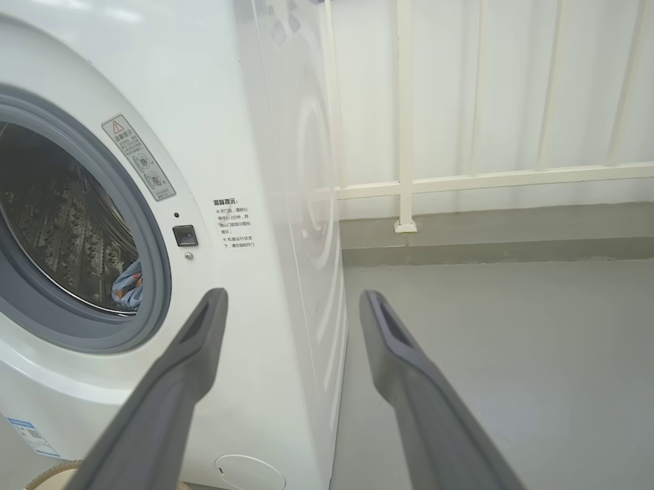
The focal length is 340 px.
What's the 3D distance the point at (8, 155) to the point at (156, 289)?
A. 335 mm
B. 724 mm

A

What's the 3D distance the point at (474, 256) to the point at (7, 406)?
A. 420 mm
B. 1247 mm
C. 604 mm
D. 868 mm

B

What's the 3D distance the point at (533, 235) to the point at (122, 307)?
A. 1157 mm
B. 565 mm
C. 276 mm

A

